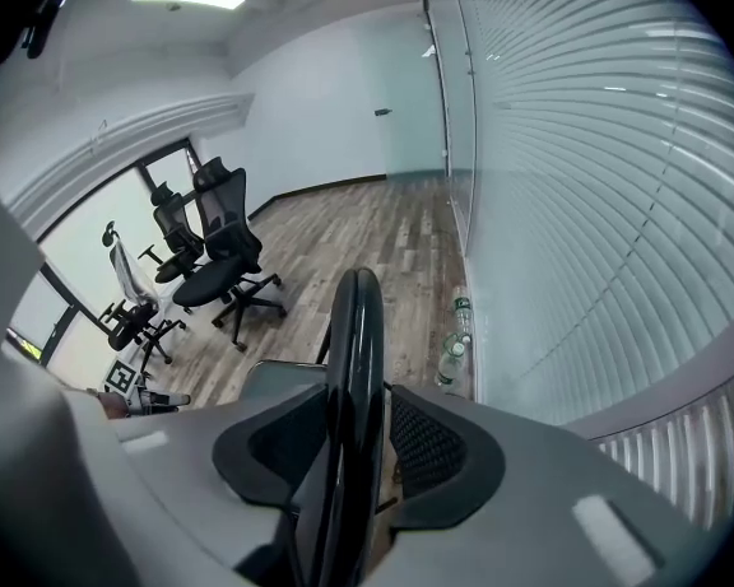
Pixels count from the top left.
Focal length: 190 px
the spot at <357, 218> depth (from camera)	1949 mm
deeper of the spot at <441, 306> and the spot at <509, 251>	the spot at <441, 306>
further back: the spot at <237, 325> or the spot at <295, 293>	the spot at <295, 293>
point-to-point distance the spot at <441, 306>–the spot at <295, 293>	1005 mm
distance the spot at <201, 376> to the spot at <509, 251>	1745 mm
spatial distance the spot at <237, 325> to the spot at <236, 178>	966 mm
